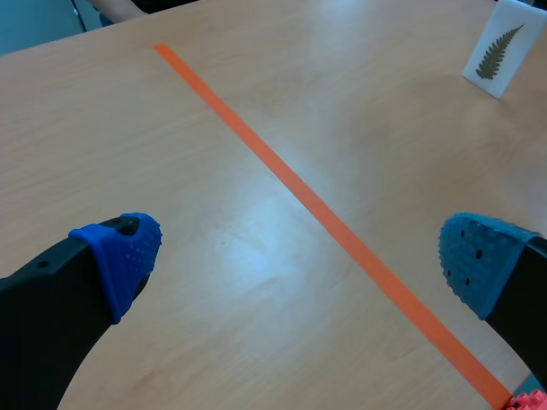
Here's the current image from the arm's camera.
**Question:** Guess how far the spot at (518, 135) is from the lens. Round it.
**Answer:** 44 cm

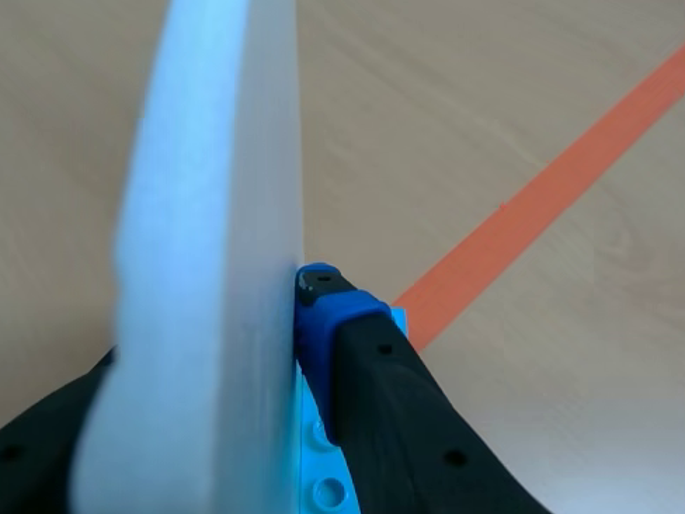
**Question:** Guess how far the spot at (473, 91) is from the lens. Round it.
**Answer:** 29 cm

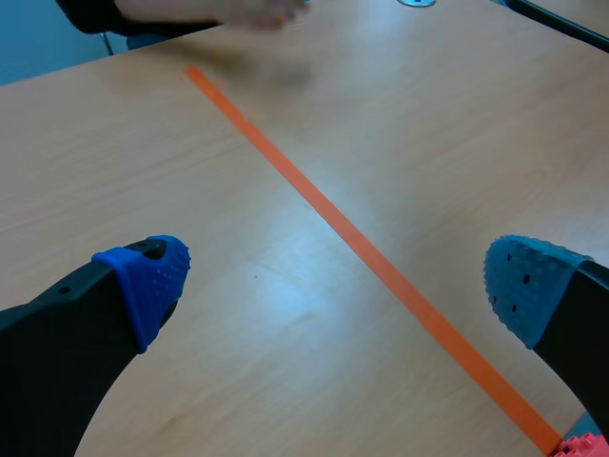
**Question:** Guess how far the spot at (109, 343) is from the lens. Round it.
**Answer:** 8 cm

